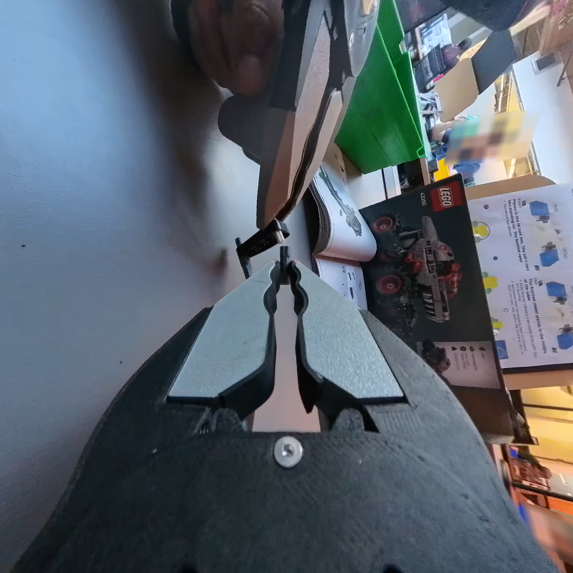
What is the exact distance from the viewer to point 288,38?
10.8 cm

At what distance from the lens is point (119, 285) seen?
120mm

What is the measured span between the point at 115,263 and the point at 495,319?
1.688 feet

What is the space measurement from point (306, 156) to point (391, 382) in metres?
0.142

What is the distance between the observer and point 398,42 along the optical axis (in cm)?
40.7

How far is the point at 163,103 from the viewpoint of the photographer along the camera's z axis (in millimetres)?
155

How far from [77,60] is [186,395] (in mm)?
173

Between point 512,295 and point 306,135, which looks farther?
point 512,295

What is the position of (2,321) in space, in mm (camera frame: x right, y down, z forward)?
(-105, 13, 89)

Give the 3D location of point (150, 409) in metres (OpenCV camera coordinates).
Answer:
(-0.034, 0.031, 0.061)

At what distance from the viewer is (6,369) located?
88mm

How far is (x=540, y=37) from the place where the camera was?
4.950 m

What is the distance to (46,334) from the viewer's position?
3.84 inches

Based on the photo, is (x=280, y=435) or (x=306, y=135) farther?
(x=306, y=135)

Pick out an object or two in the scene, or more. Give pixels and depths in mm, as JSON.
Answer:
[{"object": "thin black pin", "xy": [284, 252], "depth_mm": 147}]

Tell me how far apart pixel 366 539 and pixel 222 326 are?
0.215ft

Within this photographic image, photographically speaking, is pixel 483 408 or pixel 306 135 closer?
pixel 306 135

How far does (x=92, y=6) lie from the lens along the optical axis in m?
0.131
